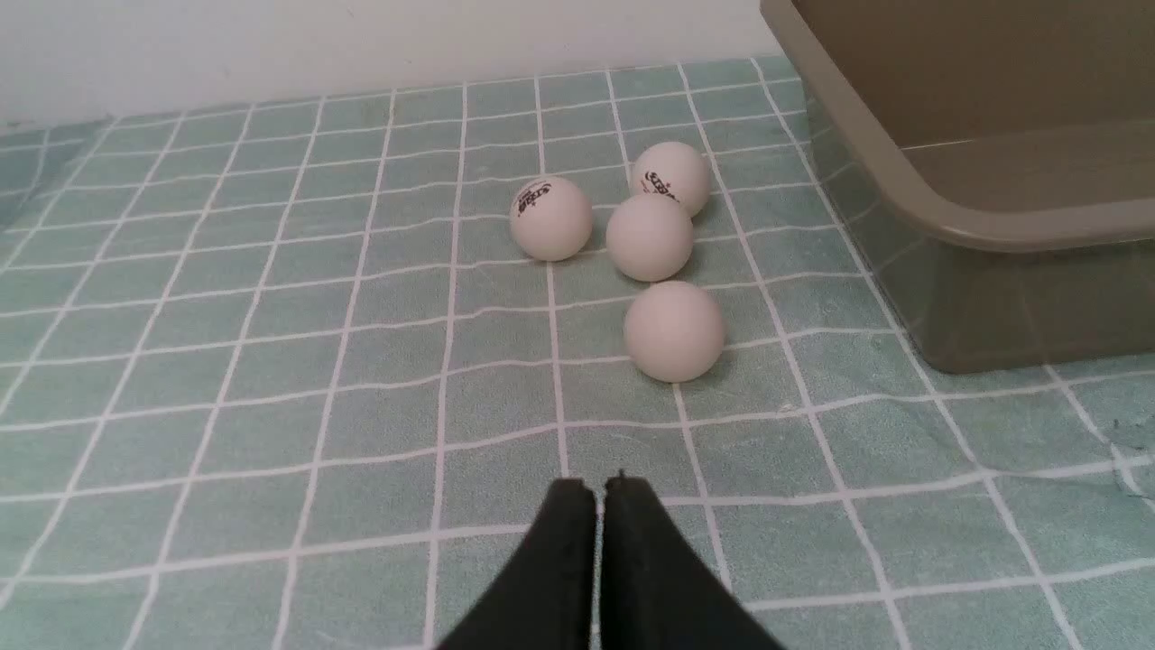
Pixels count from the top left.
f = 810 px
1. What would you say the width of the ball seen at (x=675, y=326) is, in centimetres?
3.9
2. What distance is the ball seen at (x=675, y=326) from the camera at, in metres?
0.310
